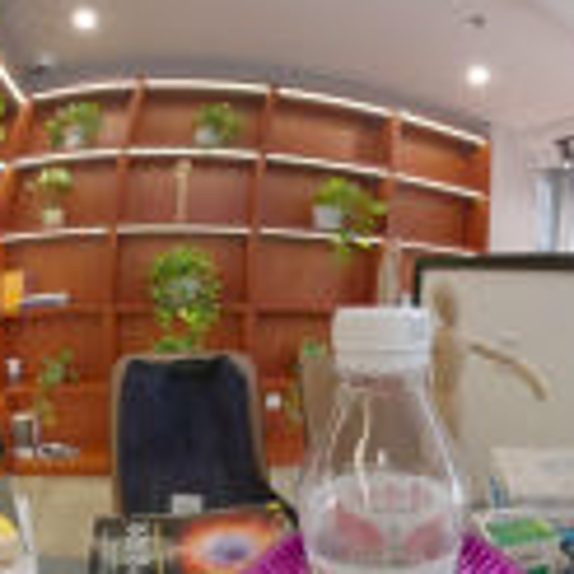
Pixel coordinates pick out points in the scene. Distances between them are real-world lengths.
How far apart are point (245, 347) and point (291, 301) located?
15.26 inches

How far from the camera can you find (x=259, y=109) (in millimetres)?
2360

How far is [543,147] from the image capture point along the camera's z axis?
2.670 meters

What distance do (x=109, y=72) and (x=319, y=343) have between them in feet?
7.217

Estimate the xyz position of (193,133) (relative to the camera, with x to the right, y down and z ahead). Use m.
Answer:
(-0.577, -0.906, 2.223)

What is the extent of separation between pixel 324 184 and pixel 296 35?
965 millimetres

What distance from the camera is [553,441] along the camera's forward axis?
29.40 inches

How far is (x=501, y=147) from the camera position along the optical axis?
2.712 meters

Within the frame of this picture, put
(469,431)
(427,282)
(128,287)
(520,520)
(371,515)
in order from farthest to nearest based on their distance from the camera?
1. (128,287)
2. (427,282)
3. (469,431)
4. (520,520)
5. (371,515)

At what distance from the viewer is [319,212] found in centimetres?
226.2

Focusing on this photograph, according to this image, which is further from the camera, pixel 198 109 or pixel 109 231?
pixel 198 109

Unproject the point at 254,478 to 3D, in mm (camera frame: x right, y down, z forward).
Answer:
(-84, 398, 803)

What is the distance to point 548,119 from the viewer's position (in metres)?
2.400

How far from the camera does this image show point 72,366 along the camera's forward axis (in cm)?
217.0

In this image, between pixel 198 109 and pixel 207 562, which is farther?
pixel 198 109

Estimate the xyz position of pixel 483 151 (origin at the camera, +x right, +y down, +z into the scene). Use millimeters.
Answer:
(1386, -1080, 2701)

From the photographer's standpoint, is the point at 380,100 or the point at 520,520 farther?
the point at 380,100

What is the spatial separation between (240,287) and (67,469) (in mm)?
1474

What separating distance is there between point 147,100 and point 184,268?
112.6 centimetres

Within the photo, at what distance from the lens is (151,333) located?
224.4 cm

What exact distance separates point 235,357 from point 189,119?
1.864m

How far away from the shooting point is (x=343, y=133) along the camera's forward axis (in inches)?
99.75

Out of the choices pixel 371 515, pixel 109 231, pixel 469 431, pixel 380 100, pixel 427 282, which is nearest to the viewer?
pixel 371 515
